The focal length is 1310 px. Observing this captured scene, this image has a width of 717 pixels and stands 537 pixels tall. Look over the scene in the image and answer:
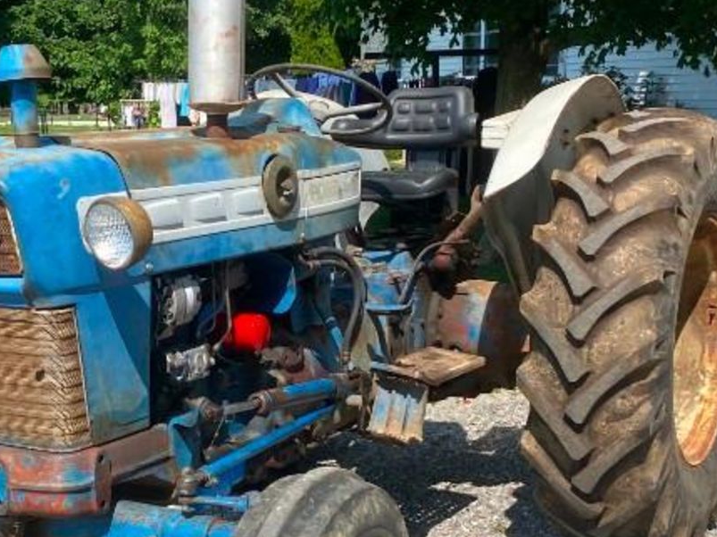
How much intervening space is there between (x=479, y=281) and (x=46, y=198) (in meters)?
2.77

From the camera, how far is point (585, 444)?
420cm

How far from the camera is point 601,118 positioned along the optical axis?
5.18 m

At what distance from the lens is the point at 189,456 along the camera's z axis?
3.57m

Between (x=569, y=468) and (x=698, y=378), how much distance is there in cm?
136

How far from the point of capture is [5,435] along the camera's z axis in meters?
3.28

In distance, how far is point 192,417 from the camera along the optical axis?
3.56 meters

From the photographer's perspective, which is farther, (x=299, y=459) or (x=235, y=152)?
(x=299, y=459)

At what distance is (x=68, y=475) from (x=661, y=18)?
8.45 m

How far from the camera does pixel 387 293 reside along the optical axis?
16.5 ft

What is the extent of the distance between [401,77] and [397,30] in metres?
5.21

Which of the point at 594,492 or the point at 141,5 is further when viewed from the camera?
the point at 141,5

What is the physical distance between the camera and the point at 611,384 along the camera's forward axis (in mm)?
4156

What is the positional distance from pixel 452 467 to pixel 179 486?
284 cm

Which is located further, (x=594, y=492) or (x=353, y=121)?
(x=353, y=121)

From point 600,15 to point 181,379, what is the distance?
24.7ft

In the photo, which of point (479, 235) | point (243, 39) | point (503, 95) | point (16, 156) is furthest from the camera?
point (503, 95)

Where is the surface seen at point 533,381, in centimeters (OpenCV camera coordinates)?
(56, 37, 429)

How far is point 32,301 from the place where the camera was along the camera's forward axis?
10.2 feet

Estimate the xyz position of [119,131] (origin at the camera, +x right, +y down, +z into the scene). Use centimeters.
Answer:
(-78, -45, 426)

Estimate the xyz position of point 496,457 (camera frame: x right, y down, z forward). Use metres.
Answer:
(0.65, 0.90, 6.27)

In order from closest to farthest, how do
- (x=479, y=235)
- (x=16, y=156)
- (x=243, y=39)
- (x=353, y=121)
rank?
(x=16, y=156) → (x=243, y=39) → (x=353, y=121) → (x=479, y=235)

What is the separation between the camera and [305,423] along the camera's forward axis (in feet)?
13.5
